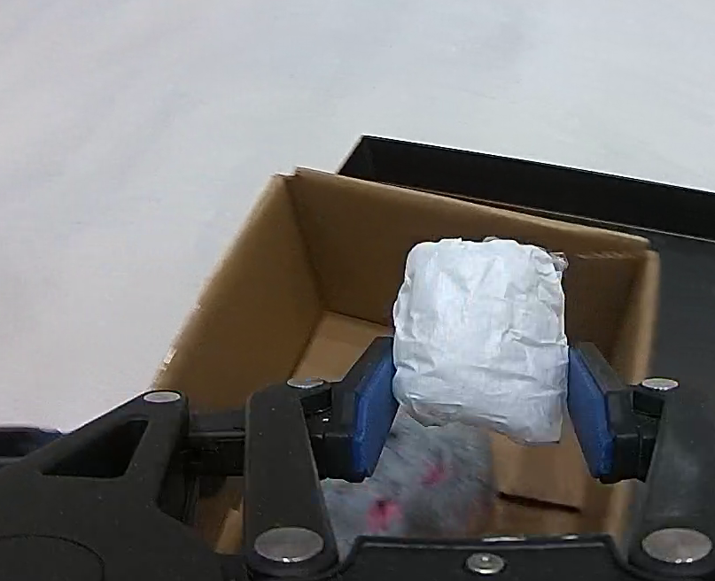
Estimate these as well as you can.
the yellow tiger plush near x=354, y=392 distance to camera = No yellow tiger plush in this image.
pixel of the box = x=255, y=285
plush position in the image = x=419, y=484
depth at point x=192, y=42 = 56.2 cm.
